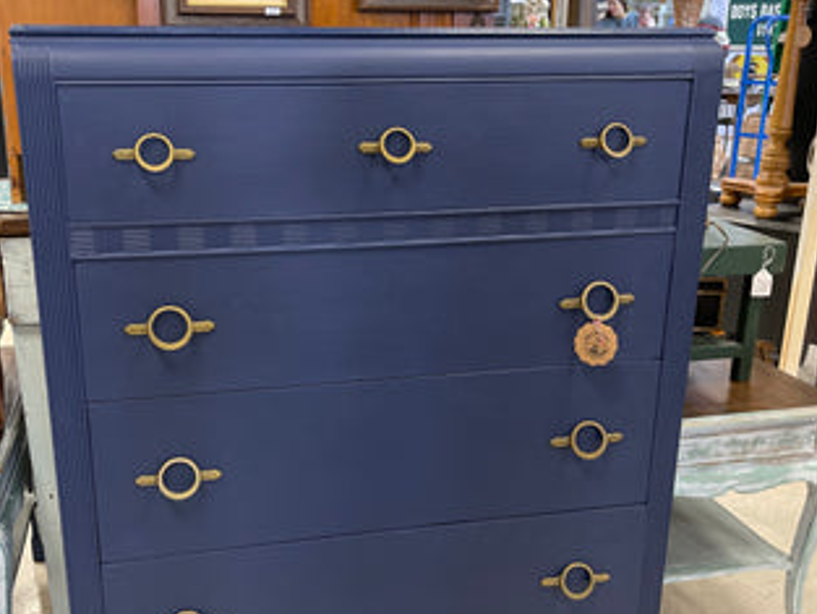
How far does the camera sit from the wooden cabinet at column 358, row 424? Use meters. 1.62
What's your best estimate of how long the dresser top at column 361, row 53 is? Use meters. 0.85
I need the length of the brass hardware at column 165, row 343. Use meters. 0.11
How long is the top drawer at column 335, row 163, as best you can tell? Use meters. 0.76
Measure how far the top drawer at column 335, row 163 and the dresser top at column 361, row 53 are from each other. Use meters. 0.14
